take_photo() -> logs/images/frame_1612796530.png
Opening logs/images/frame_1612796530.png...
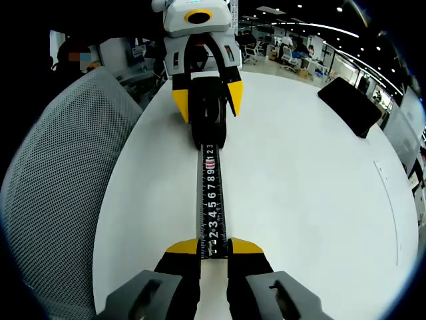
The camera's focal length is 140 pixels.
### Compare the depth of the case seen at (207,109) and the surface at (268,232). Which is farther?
I think the case seen at (207,109).

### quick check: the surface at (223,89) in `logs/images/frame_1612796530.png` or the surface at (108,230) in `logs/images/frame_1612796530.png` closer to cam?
Closer: the surface at (108,230) in `logs/images/frame_1612796530.png`

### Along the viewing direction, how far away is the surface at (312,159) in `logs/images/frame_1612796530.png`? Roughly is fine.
Close to 7 inches.

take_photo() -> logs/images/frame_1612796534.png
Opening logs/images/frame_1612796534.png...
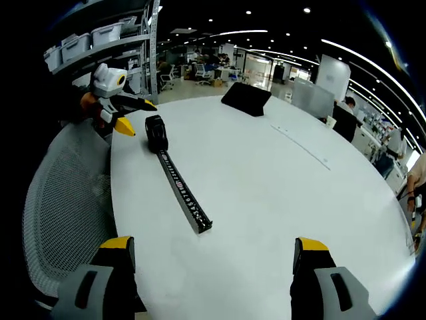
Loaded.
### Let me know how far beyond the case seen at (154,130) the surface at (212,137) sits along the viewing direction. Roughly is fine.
I'd say 3 inches.

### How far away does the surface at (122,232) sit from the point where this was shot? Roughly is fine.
That's 7 inches.

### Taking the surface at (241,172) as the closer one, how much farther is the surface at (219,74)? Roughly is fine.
by 132 inches

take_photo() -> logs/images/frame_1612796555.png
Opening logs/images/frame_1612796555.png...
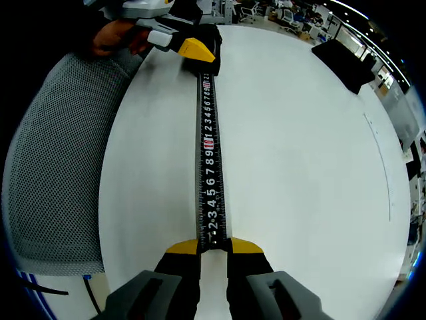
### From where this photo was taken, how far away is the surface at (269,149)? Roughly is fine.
Estimated at 6 inches.

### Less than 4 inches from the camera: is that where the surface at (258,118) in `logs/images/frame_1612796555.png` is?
no

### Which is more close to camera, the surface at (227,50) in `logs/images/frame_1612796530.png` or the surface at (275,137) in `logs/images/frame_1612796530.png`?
Pretty sure it's the surface at (227,50) in `logs/images/frame_1612796530.png`.

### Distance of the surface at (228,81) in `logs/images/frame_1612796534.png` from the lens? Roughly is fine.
I'd estimate 151 inches.

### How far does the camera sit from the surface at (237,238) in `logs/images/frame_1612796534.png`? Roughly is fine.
I'd estimate 8 inches.

